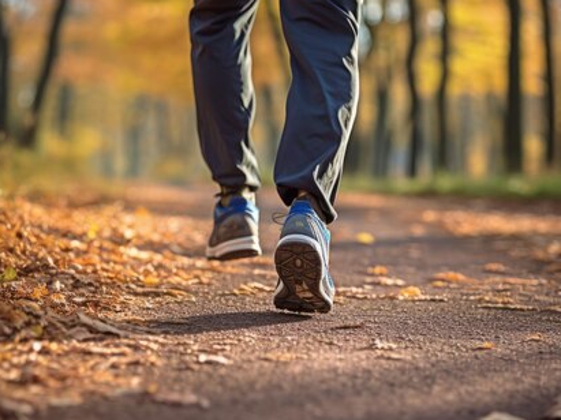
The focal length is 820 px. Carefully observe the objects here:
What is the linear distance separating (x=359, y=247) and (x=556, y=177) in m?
8.64

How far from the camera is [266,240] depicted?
18.7 ft

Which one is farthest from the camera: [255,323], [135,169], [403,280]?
[135,169]

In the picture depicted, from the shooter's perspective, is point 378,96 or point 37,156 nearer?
point 37,156

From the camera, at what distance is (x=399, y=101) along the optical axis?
122 ft

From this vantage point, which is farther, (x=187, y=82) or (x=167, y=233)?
(x=187, y=82)

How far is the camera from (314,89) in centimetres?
277

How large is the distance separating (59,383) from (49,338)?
423mm

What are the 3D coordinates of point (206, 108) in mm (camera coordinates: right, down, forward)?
(-282, -389, 3127)

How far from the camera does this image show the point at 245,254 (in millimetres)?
3037

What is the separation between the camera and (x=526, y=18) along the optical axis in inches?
924

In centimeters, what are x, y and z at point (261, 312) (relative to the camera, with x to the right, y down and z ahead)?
(-7, 36, 287)

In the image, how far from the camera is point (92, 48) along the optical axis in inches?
1126

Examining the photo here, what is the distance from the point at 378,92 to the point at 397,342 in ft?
78.8

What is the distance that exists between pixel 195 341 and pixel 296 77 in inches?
40.1

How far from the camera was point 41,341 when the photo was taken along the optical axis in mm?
2192

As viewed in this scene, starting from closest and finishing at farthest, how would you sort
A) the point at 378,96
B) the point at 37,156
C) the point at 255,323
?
the point at 255,323, the point at 37,156, the point at 378,96

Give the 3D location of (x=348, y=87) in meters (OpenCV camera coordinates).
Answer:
(0.24, -0.42, 2.83)

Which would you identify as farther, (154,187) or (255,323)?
(154,187)

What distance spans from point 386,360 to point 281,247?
1.84 feet

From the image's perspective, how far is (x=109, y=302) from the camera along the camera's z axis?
2.89 m

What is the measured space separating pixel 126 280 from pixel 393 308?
1121 mm

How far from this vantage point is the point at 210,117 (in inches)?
123
